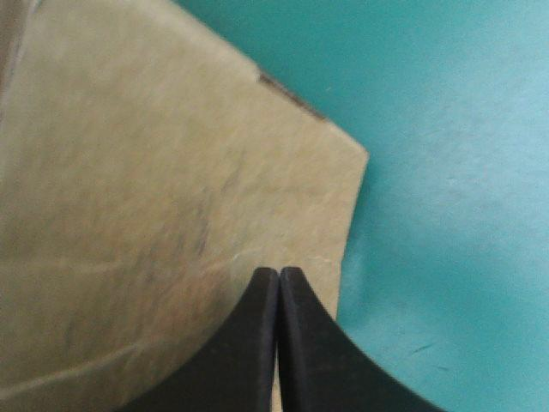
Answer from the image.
nearer the camera, the spot at (310,92) or the spot at (500,35) = The spot at (500,35)
less depth (the spot at (508,210) vs the spot at (304,291)) = The spot at (304,291)
the spot at (461,206) camera range = 225 mm
the spot at (536,209) distance to camera = 211 mm
estimated depth of the spot at (504,384) = 211 mm
the spot at (536,209) to the spot at (500,35) dist = 92 mm
